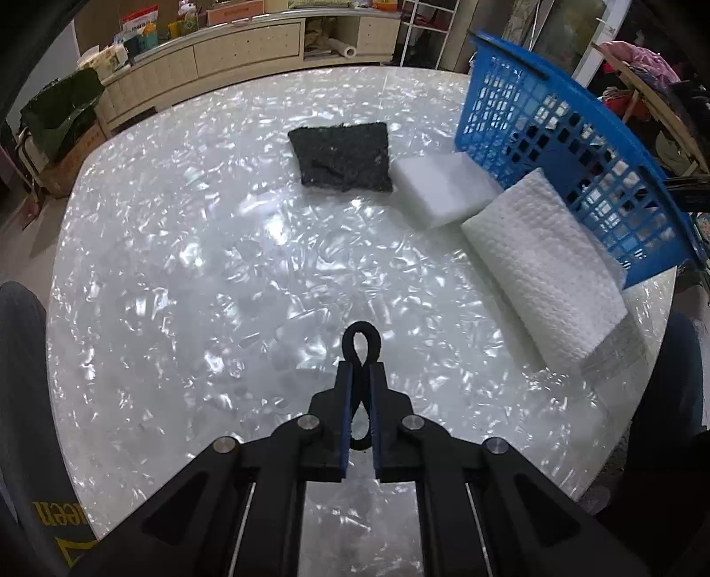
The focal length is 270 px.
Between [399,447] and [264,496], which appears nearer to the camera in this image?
[264,496]

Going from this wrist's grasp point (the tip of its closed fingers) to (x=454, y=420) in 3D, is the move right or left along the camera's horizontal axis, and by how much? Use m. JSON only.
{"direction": "right", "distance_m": 0.057}

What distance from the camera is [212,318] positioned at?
148 mm

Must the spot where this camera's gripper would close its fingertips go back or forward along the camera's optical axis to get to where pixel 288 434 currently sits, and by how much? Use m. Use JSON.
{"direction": "back", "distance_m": 0.062}

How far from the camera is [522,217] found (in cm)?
15.4

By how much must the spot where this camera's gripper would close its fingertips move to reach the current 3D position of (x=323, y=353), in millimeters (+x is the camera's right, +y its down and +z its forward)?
(-19, -3, 18)

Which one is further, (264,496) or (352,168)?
(352,168)

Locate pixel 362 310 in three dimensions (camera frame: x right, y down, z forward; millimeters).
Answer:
(2, 8, 161)

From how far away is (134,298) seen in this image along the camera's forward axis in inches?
5.64

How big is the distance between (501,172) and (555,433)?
226mm

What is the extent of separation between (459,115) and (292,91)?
0.717ft

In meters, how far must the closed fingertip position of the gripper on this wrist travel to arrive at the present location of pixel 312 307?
0.048

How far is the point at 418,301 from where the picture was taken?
0.169 metres

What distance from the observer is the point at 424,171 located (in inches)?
7.00

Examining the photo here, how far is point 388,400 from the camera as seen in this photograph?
9.0 cm

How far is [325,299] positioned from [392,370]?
0.057 m

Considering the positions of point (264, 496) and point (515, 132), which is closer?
point (264, 496)

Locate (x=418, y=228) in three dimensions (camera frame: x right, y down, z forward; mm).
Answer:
(44, -50, 191)

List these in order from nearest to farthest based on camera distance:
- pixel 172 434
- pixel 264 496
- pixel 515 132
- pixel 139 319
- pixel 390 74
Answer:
pixel 264 496
pixel 172 434
pixel 139 319
pixel 515 132
pixel 390 74

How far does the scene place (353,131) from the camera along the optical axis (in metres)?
0.216

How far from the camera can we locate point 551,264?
0.143 metres

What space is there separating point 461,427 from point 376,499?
0.065 metres

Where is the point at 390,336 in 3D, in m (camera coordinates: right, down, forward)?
(0.019, 0.023, 0.157)

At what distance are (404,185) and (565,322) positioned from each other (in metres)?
0.144

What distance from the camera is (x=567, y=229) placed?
144 mm

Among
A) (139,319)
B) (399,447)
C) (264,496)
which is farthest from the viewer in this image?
(139,319)

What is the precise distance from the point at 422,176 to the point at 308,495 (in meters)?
0.215
